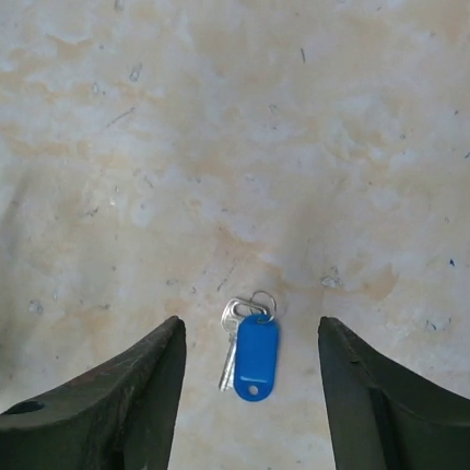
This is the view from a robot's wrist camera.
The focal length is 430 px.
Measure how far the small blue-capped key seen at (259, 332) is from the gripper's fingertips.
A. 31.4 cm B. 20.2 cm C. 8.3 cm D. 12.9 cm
C
